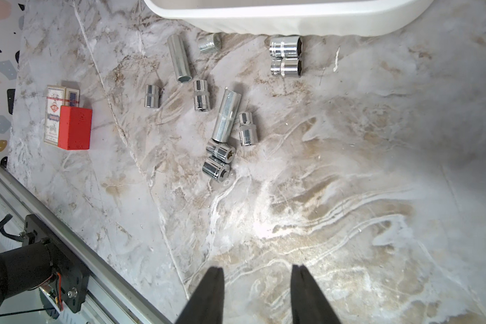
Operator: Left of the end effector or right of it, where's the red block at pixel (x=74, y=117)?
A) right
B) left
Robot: B
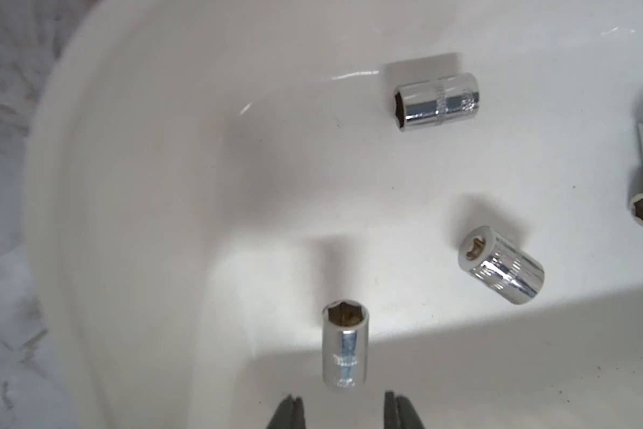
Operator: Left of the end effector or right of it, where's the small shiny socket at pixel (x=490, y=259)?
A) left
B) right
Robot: B
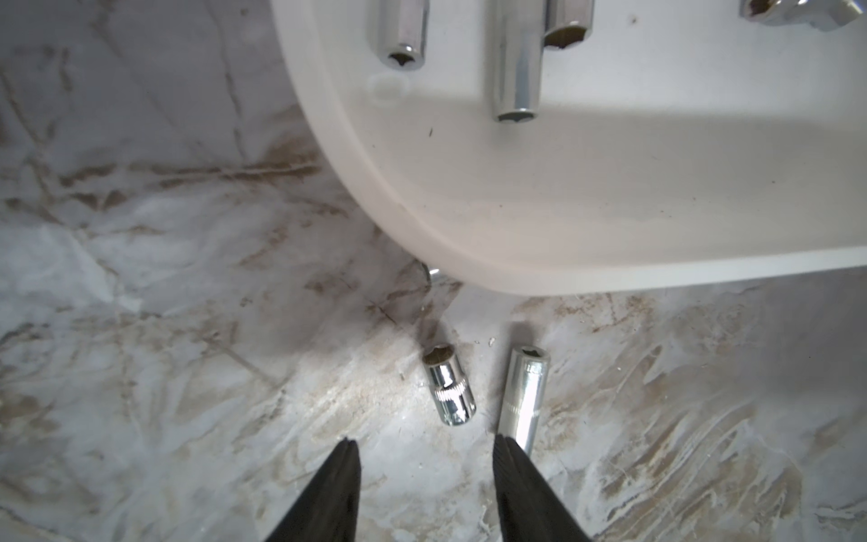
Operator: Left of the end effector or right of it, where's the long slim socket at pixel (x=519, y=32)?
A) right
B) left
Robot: A
